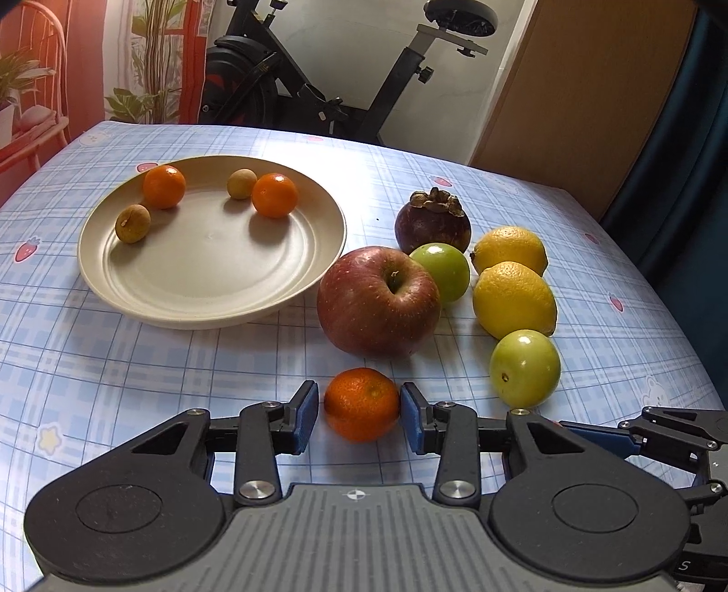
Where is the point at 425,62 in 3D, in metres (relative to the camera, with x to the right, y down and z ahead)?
(0.241, -0.867, 0.951)

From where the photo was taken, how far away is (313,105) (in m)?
0.75

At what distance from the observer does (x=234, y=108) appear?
0.96 m

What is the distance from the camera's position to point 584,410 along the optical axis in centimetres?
20.9

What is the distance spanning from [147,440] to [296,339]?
12.7 centimetres

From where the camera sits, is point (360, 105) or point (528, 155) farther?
point (360, 105)

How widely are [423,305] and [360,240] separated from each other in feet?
0.41

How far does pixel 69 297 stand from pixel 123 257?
5.0 cm

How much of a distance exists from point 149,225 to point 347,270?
15.8cm

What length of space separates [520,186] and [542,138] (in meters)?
0.16

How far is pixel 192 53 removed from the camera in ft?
2.35

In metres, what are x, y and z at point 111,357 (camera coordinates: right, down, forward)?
(-0.139, 0.027, 0.155)

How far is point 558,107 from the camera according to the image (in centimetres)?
47.9

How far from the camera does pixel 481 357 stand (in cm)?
22.1

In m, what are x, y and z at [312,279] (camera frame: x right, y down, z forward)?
(-0.026, -0.018, 0.202)

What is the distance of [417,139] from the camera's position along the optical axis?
1.16 metres

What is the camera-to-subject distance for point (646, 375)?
25.5 cm

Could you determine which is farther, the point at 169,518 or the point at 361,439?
the point at 361,439

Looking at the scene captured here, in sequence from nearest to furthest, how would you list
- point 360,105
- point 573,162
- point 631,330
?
1. point 631,330
2. point 573,162
3. point 360,105

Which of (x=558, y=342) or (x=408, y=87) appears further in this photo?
(x=408, y=87)

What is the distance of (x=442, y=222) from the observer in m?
0.24

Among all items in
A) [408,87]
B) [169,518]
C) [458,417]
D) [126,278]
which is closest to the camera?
[169,518]

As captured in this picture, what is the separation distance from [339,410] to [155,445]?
0.08 metres
